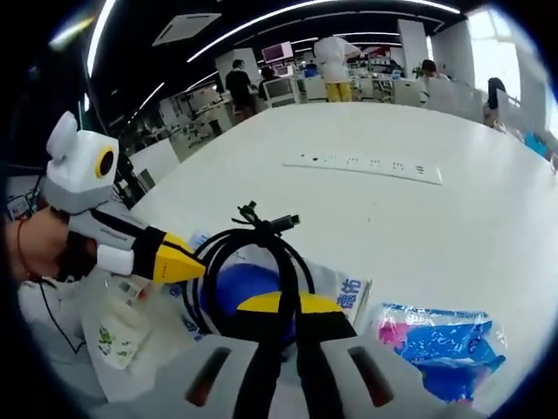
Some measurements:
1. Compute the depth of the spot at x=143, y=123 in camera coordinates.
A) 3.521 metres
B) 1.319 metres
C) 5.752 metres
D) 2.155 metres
A
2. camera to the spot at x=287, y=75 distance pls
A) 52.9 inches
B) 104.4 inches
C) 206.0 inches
B
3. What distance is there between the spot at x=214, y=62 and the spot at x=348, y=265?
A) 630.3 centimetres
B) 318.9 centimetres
A
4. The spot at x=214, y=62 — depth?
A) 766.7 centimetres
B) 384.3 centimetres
B
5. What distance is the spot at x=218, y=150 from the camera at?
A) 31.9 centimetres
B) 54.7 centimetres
B
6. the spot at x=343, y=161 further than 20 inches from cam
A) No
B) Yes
A
